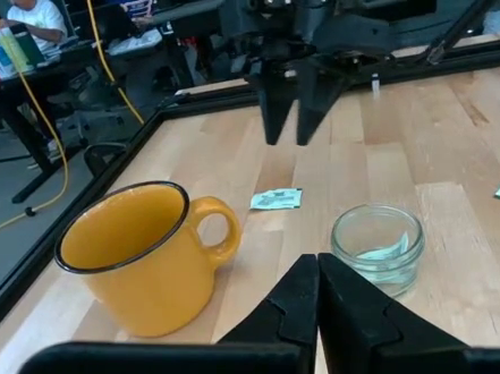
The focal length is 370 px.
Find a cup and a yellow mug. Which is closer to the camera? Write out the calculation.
Cup: pixel (378, 236), depth ≈ 32.6 cm
Yellow mug: pixel (143, 287), depth ≈ 28.1 cm
Compare the depths: 28.1 < 32.6
Closer: yellow mug
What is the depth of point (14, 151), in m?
3.58
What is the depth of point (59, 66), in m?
2.01
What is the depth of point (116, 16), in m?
2.08
